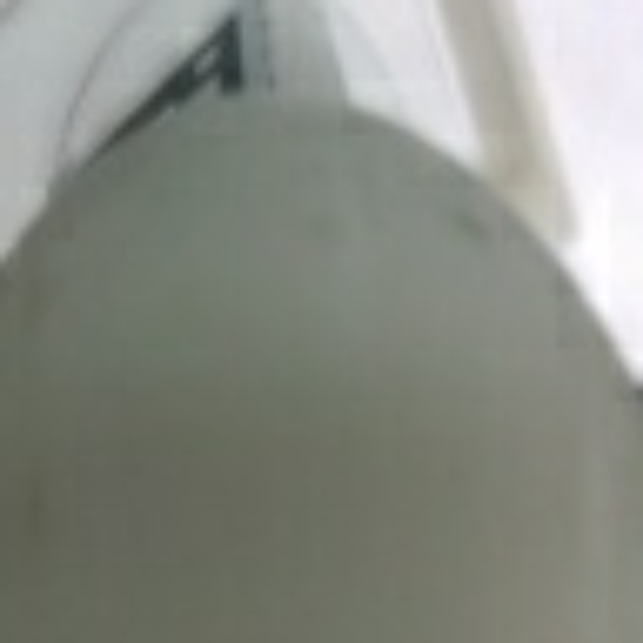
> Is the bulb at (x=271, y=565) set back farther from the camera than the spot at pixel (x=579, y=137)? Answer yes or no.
no
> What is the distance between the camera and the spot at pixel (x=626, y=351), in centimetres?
About 18.6 centimetres from the camera.
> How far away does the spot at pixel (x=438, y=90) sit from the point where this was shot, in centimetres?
Roughly 13.1 centimetres from the viewpoint.
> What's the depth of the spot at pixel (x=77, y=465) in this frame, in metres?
It's 0.070 metres away.
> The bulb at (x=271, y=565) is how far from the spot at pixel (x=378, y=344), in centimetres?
1.2 centimetres or so.
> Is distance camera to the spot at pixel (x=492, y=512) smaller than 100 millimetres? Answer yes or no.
yes
